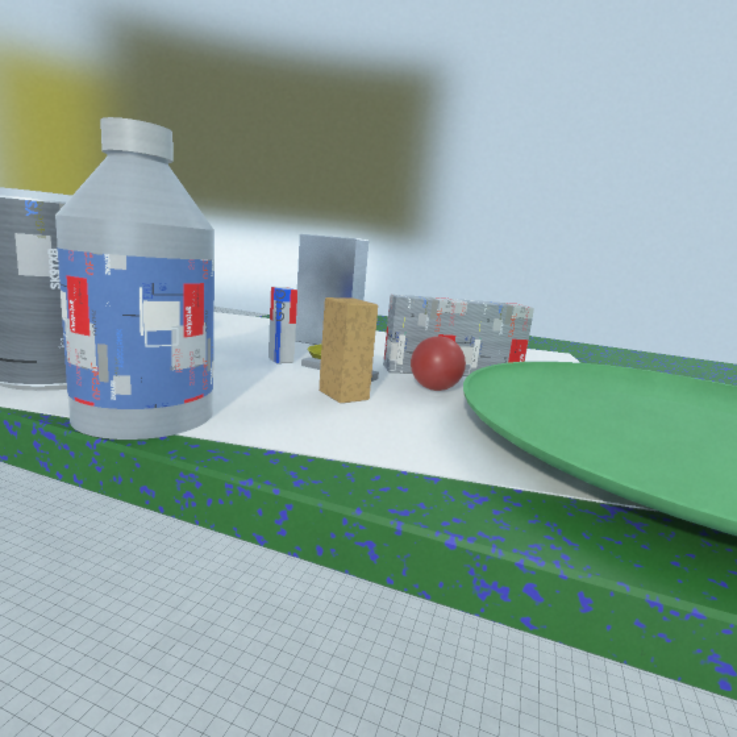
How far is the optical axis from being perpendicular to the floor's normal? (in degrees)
14
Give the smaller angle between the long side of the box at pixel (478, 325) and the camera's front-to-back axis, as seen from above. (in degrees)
80
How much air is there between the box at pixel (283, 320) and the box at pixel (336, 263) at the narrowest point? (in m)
0.07
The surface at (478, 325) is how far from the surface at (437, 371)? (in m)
0.08
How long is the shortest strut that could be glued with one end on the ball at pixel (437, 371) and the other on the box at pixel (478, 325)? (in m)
0.02
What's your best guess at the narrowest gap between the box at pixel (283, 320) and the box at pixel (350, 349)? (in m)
0.07
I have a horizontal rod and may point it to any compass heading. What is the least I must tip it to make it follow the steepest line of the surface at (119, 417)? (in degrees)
90
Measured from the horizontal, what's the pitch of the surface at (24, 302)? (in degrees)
90
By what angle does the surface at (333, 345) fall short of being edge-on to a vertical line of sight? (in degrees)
0
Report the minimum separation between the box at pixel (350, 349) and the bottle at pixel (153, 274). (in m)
0.07
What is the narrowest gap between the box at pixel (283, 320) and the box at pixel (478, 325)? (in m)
0.08
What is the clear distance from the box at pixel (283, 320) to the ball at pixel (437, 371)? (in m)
0.10
